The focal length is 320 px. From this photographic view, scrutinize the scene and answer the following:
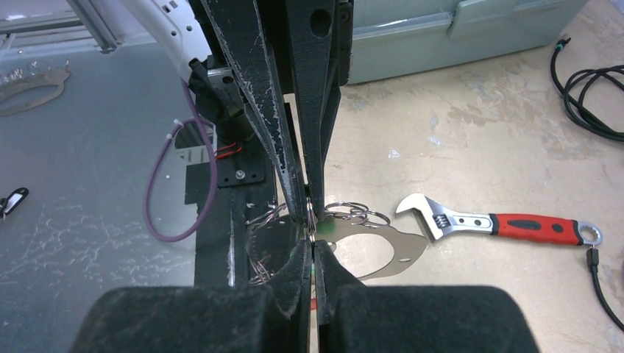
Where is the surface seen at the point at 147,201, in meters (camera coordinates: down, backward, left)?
(0.030, -0.454, 0.243)

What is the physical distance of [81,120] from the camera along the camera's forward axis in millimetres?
535

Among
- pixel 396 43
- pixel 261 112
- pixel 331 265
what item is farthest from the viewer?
pixel 396 43

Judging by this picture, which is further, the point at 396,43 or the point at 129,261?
the point at 396,43

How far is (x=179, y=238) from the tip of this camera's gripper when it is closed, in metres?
0.301

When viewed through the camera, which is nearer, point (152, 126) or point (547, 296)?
point (547, 296)

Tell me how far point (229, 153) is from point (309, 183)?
365 millimetres

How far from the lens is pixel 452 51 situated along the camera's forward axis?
1.712 ft

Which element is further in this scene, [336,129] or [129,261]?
[336,129]

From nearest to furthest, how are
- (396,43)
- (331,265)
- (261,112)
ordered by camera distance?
(331,265)
(261,112)
(396,43)

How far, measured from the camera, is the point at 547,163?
462mm

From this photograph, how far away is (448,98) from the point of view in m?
0.530

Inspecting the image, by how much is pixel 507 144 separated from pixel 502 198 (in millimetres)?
97

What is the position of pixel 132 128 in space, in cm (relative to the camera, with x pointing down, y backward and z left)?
(-8.6, -52.2, 30.6)

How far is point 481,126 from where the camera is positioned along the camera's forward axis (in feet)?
1.638

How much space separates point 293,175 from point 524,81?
0.571 metres

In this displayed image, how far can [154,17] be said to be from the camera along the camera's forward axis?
355 mm

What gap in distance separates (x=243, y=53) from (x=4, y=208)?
0.542m

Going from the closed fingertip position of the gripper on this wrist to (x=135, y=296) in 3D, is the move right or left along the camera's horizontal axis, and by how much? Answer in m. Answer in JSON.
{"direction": "left", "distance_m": 0.017}

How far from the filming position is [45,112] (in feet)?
1.793

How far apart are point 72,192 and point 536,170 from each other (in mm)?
680

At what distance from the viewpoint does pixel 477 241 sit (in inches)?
16.14

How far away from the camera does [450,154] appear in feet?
1.566

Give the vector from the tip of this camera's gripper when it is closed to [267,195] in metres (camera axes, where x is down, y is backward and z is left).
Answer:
(-0.006, -0.305, 0.070)

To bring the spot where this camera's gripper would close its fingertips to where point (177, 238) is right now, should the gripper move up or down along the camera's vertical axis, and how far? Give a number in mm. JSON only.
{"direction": "down", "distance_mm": 46}

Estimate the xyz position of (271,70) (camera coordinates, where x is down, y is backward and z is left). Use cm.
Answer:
(-4.2, -12.3, 1.8)

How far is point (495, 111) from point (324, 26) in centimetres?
48.7
